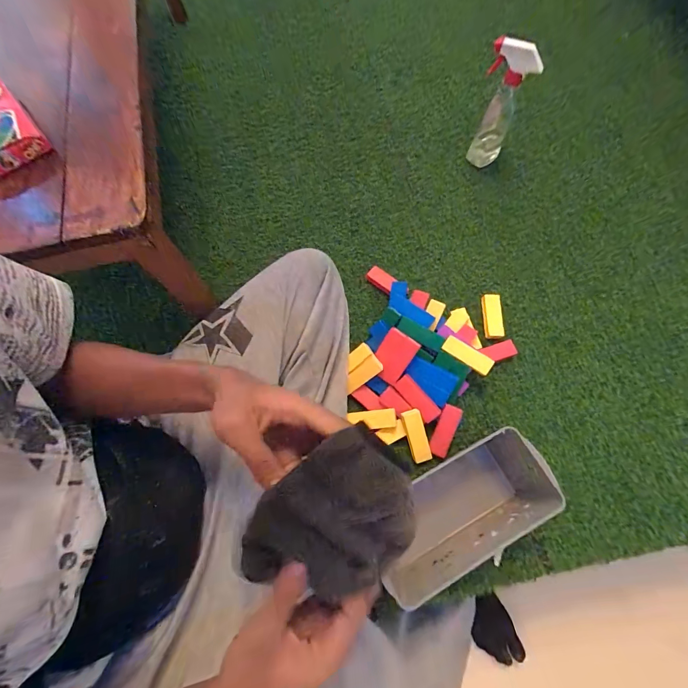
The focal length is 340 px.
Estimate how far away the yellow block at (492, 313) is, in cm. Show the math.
Endpoints: (490, 293), (495, 339)
Actual size ≈ 9.0 cm
Size in the image = sqrt((495 - 490)^2 + (339 - 293)^2) = 46 px
Distance from the camera = focal length * actual size / size in the image = 340 * 9.0 / 46 = 66.5 cm
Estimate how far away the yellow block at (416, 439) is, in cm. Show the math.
Endpoints: (409, 410), (424, 462)
Actual size ≈ 9.2 cm
Size in the image = sqrt((424 - 409)^2 + (462 - 410)^2) = 54 px
Distance from the camera = focal length * actual size / size in the image = 340 * 9.2 / 54 = 57.9 cm
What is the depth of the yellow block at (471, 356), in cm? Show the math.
Endpoints: (444, 341), (490, 370)
Actual size ≈ 9.4 cm
Size in the image = sqrt((490 - 444)^2 + (370 - 341)^2) = 54 px
Distance from the camera = focal length * actual size / size in the image = 340 * 9.4 / 54 = 59.2 cm
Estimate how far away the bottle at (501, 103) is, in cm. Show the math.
Endpoints: (513, 37), (481, 168)
Actual size ≈ 27.9 cm
Size in the image = sqrt((513 - 481)^2 + (168 - 37)^2) = 135 px
Distance from the camera = focal length * actual size / size in the image = 340 * 27.9 / 135 = 70.3 cm
